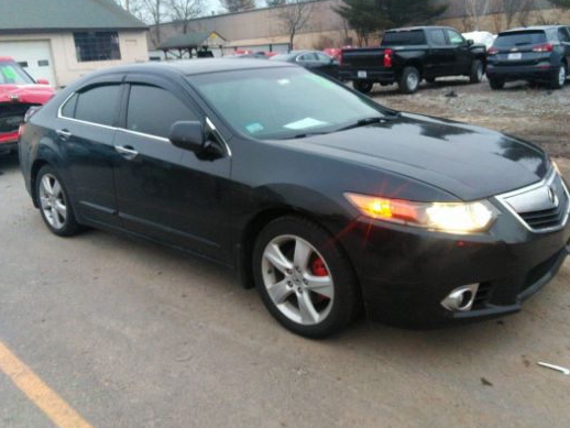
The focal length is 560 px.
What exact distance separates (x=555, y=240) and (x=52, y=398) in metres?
2.82

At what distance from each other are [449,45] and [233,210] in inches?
595

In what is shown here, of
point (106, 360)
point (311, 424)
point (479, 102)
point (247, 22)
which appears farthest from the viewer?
point (247, 22)

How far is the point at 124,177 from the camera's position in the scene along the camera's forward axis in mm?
4285

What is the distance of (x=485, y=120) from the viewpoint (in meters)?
10.9

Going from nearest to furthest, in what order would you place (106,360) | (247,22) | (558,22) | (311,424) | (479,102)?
(311,424), (106,360), (479,102), (558,22), (247,22)

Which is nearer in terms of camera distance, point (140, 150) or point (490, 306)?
point (490, 306)

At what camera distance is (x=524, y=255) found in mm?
2886

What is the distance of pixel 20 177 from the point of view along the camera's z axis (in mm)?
8354

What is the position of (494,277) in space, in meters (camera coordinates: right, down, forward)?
(1.06, 0.32, 2.85)

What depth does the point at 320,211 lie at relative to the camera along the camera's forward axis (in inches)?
120

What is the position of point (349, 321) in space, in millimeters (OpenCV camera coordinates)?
(363, 607, 3174)

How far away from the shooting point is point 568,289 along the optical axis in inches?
149

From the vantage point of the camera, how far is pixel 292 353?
3241 millimetres

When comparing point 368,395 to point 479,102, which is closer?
point 368,395

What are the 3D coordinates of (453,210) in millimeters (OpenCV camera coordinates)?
(847, -17, 2806)

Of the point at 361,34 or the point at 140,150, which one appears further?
the point at 361,34

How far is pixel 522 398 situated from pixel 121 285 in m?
2.86

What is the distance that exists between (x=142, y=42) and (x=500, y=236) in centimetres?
3917

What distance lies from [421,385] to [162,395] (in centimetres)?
134

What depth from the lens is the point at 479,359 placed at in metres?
3.09

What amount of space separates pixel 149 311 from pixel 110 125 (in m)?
1.59

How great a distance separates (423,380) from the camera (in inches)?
116
